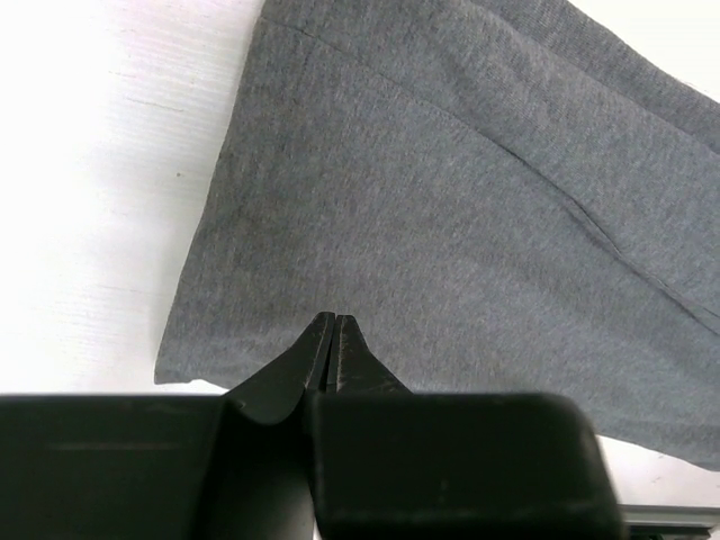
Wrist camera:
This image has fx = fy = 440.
1. How long would a straight line from the surface at column 288, row 233 to the surface at column 637, row 398 be? No need to be exact.
Approximately 28 centimeters
2. Tell me the distance from the viewpoint to the surface at column 529, row 179. No need to be exact.
Approximately 20 centimeters
3. Could you estimate how far the surface at column 475, row 270 is from the camera? No need to be exact.
Approximately 23 centimeters
4. How far is the surface at column 637, row 398 from me, looking through this camera? No need to be exact.
Approximately 31 centimeters
5. Estimate the distance between the camera and the surface at column 621, row 124. No need to be exact.
Approximately 19 centimeters
6. From the surface at column 351, row 243, how far is the surface at column 475, row 270? No need to be exact.
Approximately 7 centimeters
